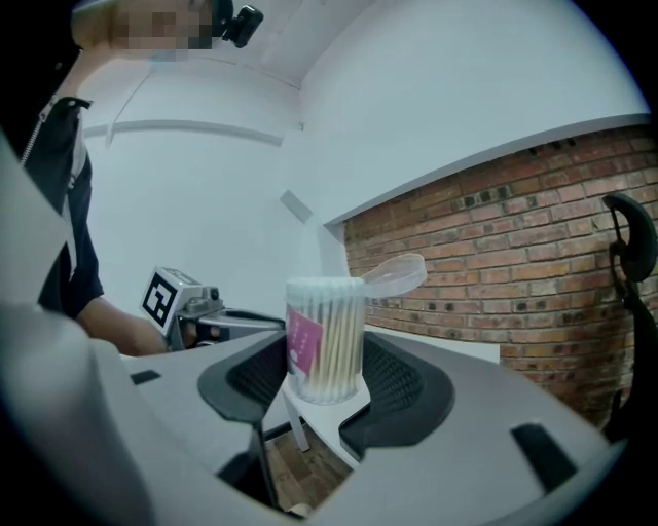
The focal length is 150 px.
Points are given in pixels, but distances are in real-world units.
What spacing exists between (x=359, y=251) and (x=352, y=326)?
875mm

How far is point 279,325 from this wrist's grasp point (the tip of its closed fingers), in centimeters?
8.4

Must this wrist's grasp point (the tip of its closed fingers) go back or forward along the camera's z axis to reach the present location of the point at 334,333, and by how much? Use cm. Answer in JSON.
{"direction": "back", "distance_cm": 2.1}

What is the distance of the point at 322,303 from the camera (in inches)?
3.38

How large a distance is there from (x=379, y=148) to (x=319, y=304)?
772 millimetres

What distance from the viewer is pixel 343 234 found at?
3.426ft

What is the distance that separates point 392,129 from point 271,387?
2.786 feet

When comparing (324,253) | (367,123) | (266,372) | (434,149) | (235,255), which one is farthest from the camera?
(324,253)

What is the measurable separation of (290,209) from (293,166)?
28.8 centimetres

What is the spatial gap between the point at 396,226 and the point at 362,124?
563 mm

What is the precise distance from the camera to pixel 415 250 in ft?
2.168

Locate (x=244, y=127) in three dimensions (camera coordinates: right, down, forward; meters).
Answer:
(-0.590, -0.916, 0.829)

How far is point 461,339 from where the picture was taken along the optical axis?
0.483 m

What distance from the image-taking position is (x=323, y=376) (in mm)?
84

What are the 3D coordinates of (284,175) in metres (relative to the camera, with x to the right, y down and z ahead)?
(-0.291, -0.552, 0.954)

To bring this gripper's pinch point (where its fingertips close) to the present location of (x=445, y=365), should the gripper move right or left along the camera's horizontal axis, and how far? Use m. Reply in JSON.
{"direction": "right", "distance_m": 0.061}

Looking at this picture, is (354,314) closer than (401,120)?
Yes

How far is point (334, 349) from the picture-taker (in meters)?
0.085

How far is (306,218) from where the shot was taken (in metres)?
1.006

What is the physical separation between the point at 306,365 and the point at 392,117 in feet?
2.860

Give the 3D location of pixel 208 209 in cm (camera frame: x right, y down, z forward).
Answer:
(-67.4, -27.2, 73.1)

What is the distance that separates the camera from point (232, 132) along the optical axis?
82.6 cm

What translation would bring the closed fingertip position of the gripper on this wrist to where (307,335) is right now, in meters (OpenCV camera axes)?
(-0.005, -0.007, -0.021)

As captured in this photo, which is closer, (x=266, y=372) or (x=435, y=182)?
(x=266, y=372)

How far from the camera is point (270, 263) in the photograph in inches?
35.27

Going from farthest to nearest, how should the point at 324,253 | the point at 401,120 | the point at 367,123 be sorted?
the point at 324,253 > the point at 367,123 > the point at 401,120

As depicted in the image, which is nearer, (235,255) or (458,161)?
(458,161)
